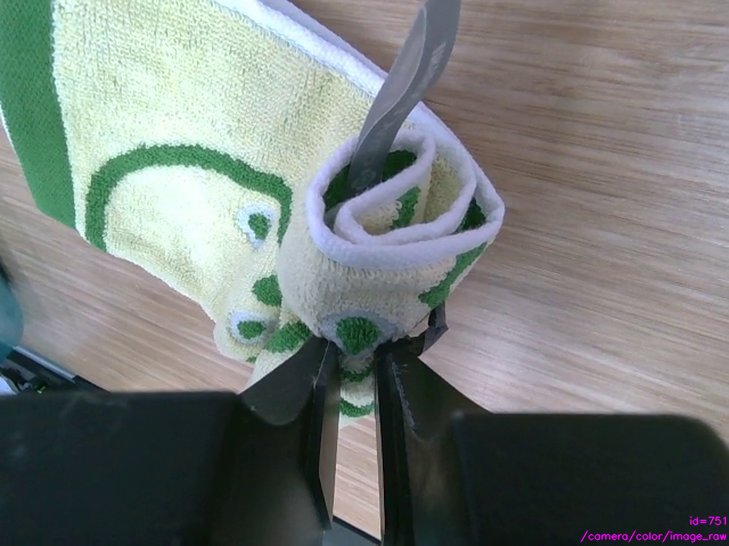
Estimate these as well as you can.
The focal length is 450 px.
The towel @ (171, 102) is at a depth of 141 mm.
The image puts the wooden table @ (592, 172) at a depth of 112 mm.
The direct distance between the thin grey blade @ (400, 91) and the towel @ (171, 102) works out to 78 mm.
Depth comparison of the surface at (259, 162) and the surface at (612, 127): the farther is the surface at (259, 162).
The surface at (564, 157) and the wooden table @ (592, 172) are 8 mm apart.
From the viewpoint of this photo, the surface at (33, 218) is 263 mm away.
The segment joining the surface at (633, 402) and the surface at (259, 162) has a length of 144 mm.
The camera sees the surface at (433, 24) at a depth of 106 mm.
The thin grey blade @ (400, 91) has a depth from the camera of 111 mm.
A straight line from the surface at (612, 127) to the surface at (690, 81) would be 17 mm long.
